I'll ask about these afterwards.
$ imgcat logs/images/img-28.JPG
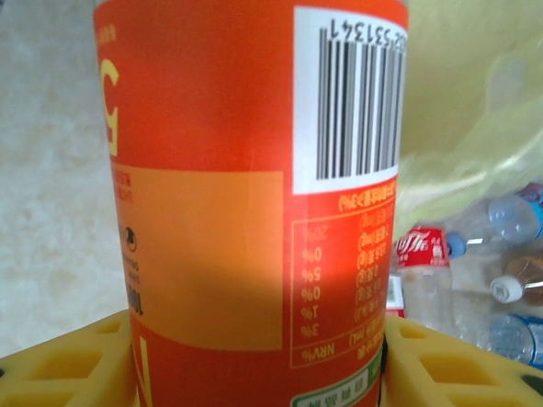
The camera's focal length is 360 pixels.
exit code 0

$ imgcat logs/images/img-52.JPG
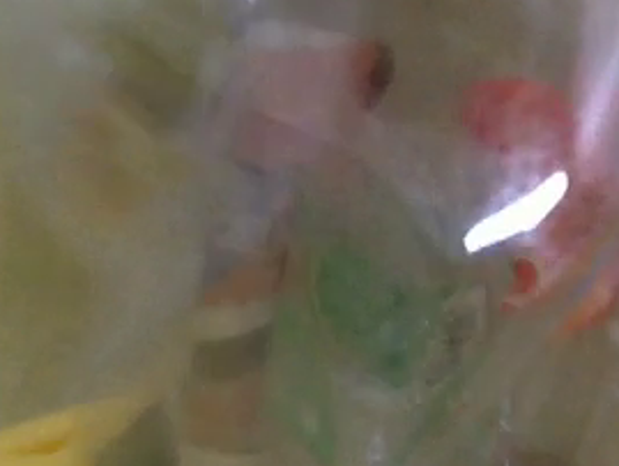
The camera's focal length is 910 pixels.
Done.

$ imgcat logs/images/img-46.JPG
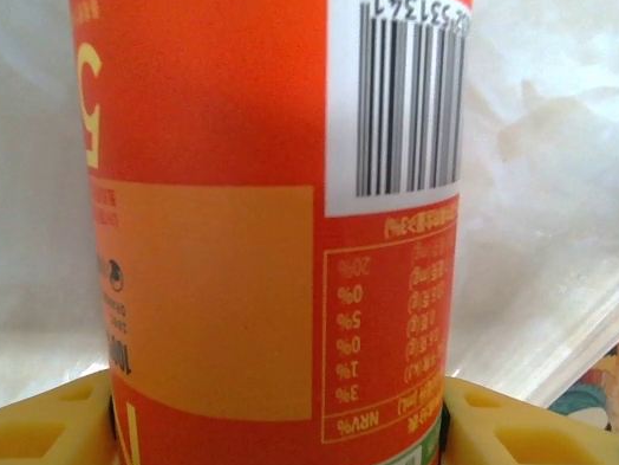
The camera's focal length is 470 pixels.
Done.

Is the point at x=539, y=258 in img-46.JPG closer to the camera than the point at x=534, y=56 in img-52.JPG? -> Yep.
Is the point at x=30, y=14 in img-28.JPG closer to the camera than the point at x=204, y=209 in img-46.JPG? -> Nope.
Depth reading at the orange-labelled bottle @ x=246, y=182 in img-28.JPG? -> 5.0 cm.
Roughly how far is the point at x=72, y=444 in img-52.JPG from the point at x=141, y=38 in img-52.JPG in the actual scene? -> 9.4 cm.
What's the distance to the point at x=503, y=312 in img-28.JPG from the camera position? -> 45.4 cm.
